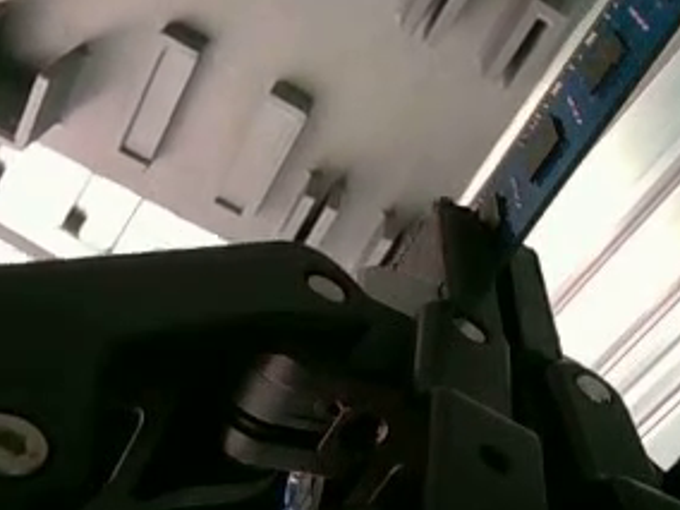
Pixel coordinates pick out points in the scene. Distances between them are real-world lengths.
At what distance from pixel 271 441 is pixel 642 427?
1.246 feet

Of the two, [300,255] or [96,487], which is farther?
[300,255]

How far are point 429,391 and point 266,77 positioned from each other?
300 mm

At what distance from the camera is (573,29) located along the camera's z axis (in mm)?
371

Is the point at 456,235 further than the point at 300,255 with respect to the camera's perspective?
Yes

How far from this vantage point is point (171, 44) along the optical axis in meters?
0.376

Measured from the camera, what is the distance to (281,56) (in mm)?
385

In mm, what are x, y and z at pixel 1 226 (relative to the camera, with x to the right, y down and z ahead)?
(-153, -12, 444)

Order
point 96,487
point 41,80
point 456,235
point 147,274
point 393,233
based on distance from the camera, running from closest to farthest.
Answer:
1. point 96,487
2. point 147,274
3. point 456,235
4. point 41,80
5. point 393,233

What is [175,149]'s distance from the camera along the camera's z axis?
407 mm

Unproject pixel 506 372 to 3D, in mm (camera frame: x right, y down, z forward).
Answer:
(22, 15, 122)

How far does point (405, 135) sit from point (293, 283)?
28.7 cm

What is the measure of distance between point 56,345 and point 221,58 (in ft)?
1.025

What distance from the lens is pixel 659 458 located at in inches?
18.06

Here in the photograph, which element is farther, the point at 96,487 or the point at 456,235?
the point at 456,235

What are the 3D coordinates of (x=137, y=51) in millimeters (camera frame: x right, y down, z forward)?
(-79, -80, 391)

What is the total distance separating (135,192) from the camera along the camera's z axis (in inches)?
16.51

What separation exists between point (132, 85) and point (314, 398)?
308mm

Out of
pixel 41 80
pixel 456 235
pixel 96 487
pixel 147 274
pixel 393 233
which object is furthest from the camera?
pixel 393 233

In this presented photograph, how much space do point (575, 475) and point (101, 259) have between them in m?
0.060

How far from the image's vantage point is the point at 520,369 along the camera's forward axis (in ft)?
0.438

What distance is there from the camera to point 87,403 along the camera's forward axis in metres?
0.083

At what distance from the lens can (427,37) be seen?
35.5 cm
